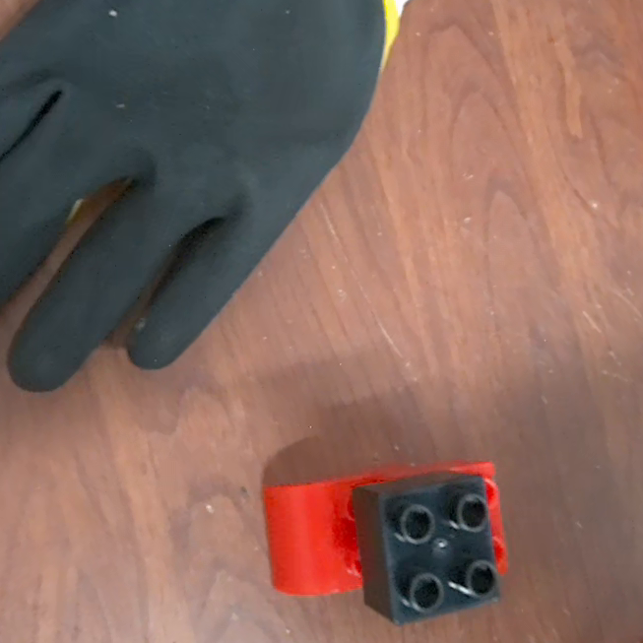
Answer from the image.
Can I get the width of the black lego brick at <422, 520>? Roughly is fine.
35 mm

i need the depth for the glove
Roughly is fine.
About 212 mm from the camera.

